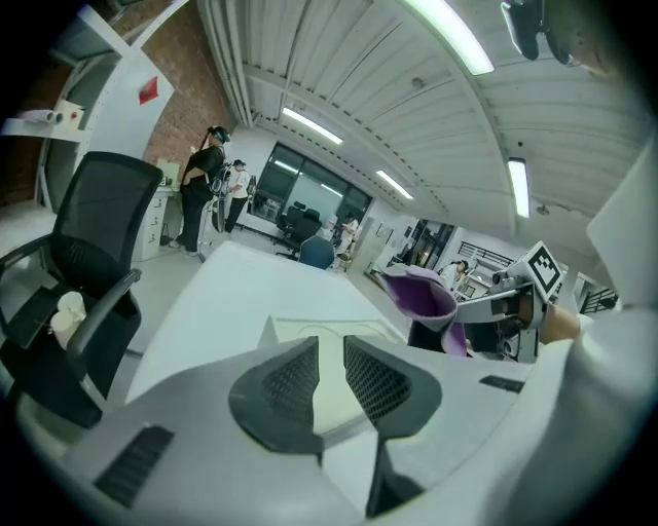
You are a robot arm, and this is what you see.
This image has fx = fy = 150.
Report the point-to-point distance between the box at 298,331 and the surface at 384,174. ~3.81 metres.
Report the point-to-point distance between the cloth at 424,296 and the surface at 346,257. ~3.52 metres.
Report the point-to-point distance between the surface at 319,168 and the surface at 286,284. ~4.88 metres.
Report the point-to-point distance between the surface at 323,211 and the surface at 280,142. ~2.44 metres.
